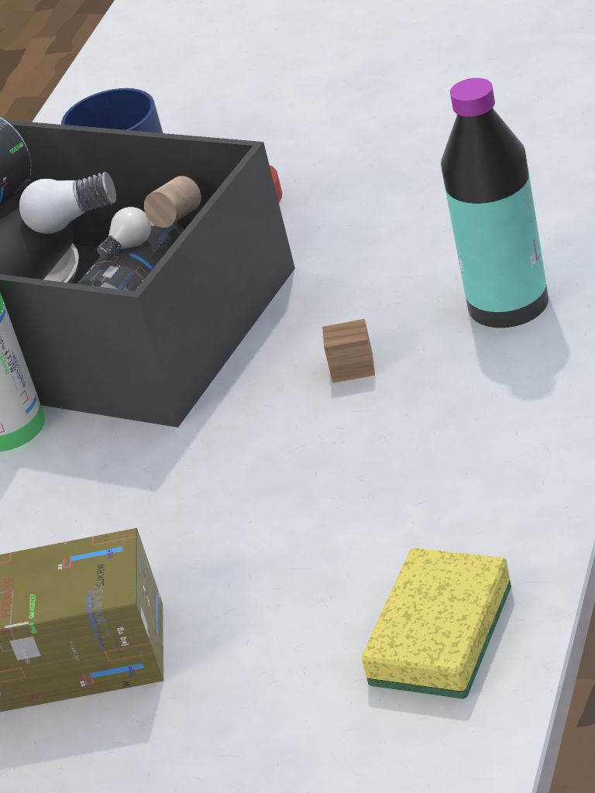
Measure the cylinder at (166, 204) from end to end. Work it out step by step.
Actual size ~ 4.6 cm
Endpoints: (147, 217), (197, 185)
Size in pixels = sqrt((197 - 147)**2 + (217 - 185)**2) = 59 px
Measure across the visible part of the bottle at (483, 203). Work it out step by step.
Actual size ~ 5.9 cm
Endpoints: (449, 209), (531, 195)
Size in pixels = sqrt((531 - 449)**2 + (209 - 195)**2) = 83 px
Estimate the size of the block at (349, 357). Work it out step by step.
Actual size ~ 4.2 cm
Endpoints: (343, 323), (353, 379)
Size in pixels = sqrt((353 - 343)**2 + (379 - 323)**2) = 57 px
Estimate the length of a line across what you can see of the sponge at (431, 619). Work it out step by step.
Actual size ~ 6.8 cm
Endpoints: (386, 601), (488, 642)
Size in pixels = sqrt((488 - 386)**2 + (642 - 601)**2) = 110 px
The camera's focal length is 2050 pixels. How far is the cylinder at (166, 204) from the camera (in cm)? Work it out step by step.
Depth = focal length * actual size / size in pixels = 2050 * 4.6 / 59 = 159.8 cm
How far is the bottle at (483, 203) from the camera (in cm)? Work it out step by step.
Depth = focal length * actual size / size in pixels = 2050 * 5.9 / 83 = 145.7 cm
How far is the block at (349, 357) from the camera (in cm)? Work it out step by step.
Depth = focal length * actual size / size in pixels = 2050 * 4.2 / 57 = 151.1 cm
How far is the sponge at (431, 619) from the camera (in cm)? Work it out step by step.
Depth = focal length * actual size / size in pixels = 2050 * 6.8 / 110 = 126.7 cm
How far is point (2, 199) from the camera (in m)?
1.62
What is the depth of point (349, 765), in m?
1.22
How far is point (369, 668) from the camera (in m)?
1.26
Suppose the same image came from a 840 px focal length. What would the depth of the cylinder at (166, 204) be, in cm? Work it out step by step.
Depth = focal length * actual size / size in pixels = 840 * 4.6 / 59 = 65.5 cm
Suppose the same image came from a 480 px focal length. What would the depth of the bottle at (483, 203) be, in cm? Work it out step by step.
Depth = focal length * actual size / size in pixels = 480 * 5.9 / 83 = 34.1 cm
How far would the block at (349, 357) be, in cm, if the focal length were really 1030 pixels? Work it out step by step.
Depth = focal length * actual size / size in pixels = 1030 * 4.2 / 57 = 75.9 cm
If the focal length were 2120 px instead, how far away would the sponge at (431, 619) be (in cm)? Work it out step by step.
Depth = focal length * actual size / size in pixels = 2120 * 6.8 / 110 = 131.1 cm
